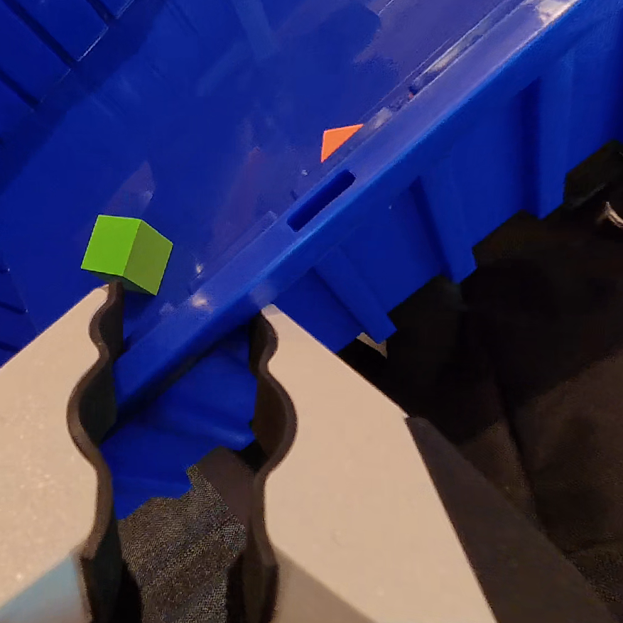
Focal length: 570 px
depth at the point at (280, 304)	144 mm
line length the point at (574, 331) to the point at (280, 304)	168 mm
the point at (158, 192)/the point at (497, 80) closer to camera	The point at (497, 80)
camera depth of the point at (512, 180)	170 mm
the point at (616, 344) depth from viewpoint	256 mm
the point at (574, 331) distance from viewpoint	269 mm
camera-to-point at (275, 13) distance	274 mm
